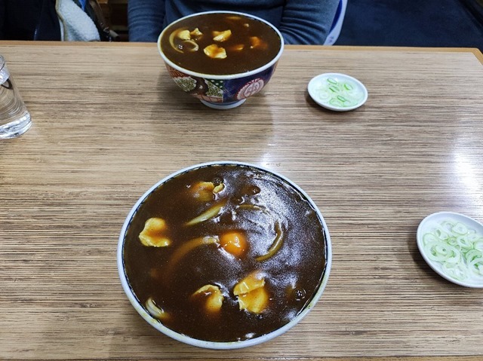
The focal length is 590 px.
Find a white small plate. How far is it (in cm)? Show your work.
Location: (337, 91)
Edge pixels: (307, 87), (367, 96)
Size in pixels = sqrt((367 - 307)**2 + (96 - 87)**2) = 61 px
Real size ~ 9.2 cm
Depth = focal length * real size / size in pixels = 590 * 9.2 / 61 = 89.0 cm
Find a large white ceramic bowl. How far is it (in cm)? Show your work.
Location: (235, 342)
Edge pixels: (118, 273), (330, 265)
Size in pixels = sqrt((330 - 118)**2 + (273 - 265)**2) = 212 px
Real size ~ 19.6 cm
Depth = focal length * real size / size in pixels = 590 * 19.6 / 212 = 54.5 cm
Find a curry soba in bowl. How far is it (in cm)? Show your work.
Location: (223, 255)
Edge pixels: (118, 260), (330, 249)
Size in pixels = sqrt((330 - 118)**2 + (260 - 249)**2) = 212 px
Real size ~ 21.2 cm
Depth = focal length * real size / size in pixels = 590 * 21.2 / 212 = 59.0 cm
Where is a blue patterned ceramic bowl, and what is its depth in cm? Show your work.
Location: (221, 84)
Edge pixels: (171, 76), (272, 73)
Size in pixels = sqrt((272 - 171)**2 + (76 - 73)**2) = 101 px
Real size ~ 13.7 cm
Depth = focal length * real size / size in pixels = 590 * 13.7 / 101 = 80.0 cm
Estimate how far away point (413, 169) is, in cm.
79.6
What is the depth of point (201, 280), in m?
0.577
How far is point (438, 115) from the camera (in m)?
0.882
